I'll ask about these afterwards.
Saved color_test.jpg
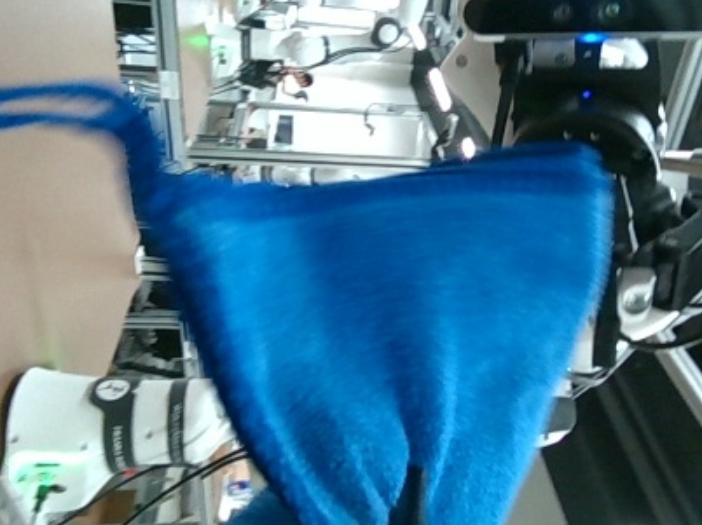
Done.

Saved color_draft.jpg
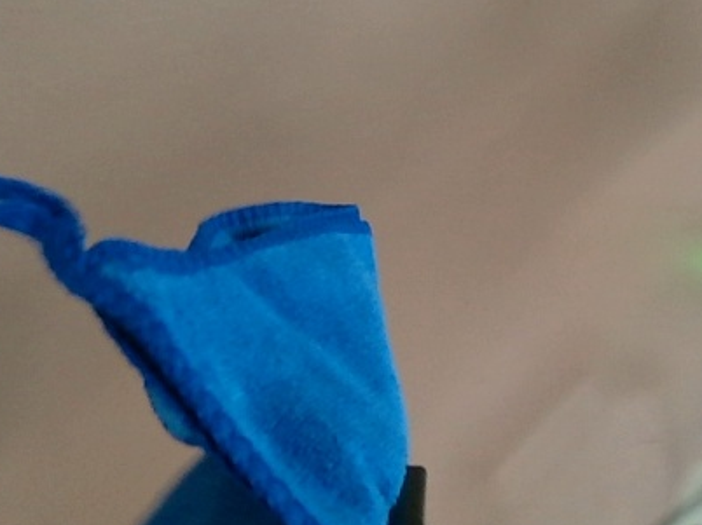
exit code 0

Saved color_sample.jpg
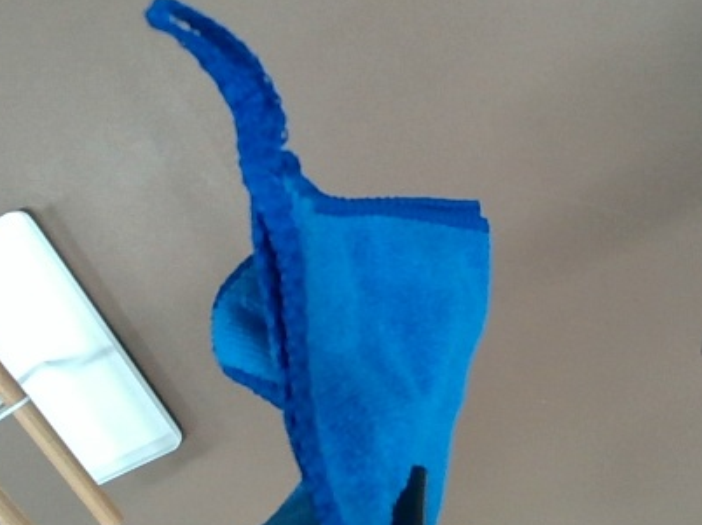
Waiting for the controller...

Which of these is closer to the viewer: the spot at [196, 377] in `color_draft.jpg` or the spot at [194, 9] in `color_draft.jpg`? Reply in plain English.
The closer one is the spot at [196, 377] in `color_draft.jpg`.

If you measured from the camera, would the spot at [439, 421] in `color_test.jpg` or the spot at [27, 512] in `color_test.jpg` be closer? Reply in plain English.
Going with the spot at [439, 421] in `color_test.jpg`.

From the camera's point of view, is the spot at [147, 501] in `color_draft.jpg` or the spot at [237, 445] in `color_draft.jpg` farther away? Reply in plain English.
I'd go with the spot at [147, 501] in `color_draft.jpg`.

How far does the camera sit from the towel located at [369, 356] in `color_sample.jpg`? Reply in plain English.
Approximately 137 millimetres.

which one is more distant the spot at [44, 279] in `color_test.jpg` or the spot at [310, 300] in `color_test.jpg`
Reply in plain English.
Probably the spot at [44, 279] in `color_test.jpg`.

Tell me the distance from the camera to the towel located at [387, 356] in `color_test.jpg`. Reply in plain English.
Its depth is about 151 millimetres.

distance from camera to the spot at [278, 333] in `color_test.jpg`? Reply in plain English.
It's 140 millimetres away.

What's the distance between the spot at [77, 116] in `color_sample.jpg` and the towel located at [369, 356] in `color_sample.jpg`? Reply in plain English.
Roughly 484 millimetres.

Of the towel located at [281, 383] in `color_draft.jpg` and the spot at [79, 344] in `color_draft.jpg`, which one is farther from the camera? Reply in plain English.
That would be the spot at [79, 344] in `color_draft.jpg`.

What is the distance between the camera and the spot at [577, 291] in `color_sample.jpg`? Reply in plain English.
Estimated at 552 millimetres.

